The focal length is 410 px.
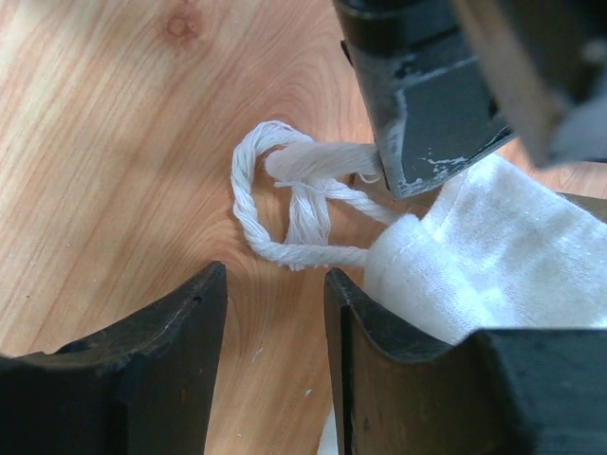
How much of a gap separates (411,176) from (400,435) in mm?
61

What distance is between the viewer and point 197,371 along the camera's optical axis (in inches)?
3.99

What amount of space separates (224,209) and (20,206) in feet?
0.205

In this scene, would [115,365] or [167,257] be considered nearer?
[115,365]

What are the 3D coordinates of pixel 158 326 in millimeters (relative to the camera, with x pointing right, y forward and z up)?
(-32, 90, -22)

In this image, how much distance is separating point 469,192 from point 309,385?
0.395 ft

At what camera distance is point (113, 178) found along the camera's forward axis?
12.3 cm

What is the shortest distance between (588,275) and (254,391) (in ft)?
0.432

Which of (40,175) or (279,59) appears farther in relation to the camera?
(279,59)

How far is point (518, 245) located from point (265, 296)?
0.312 ft

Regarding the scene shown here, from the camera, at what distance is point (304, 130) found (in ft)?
0.521

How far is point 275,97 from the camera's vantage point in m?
0.148

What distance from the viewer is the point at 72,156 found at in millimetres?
115

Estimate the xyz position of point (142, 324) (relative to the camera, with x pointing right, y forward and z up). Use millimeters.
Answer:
(-37, 91, -22)

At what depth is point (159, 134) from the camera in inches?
5.03

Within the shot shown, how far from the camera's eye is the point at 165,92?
126mm

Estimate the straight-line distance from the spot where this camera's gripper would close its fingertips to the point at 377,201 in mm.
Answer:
53

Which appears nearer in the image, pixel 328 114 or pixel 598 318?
pixel 598 318

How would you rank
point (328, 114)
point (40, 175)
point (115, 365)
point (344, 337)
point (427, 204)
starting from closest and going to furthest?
point (115, 365) → point (344, 337) → point (40, 175) → point (427, 204) → point (328, 114)

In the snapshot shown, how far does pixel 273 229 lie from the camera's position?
6.35 inches

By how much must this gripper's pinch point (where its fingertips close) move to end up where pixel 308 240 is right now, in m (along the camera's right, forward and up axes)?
(0.013, 0.015, 0.012)

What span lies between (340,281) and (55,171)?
0.090 meters

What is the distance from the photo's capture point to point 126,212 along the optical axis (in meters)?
0.128

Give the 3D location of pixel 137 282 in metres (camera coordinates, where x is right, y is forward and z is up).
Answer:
(-0.056, 0.135, -0.018)

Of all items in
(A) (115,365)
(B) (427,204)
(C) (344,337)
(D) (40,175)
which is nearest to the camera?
(A) (115,365)

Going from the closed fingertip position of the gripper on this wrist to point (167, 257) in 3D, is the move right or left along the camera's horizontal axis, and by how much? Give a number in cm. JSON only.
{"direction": "left", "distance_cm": 3.6}

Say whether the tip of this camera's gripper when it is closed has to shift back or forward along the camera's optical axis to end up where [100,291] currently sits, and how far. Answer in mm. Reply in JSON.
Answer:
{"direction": "back", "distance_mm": 20}
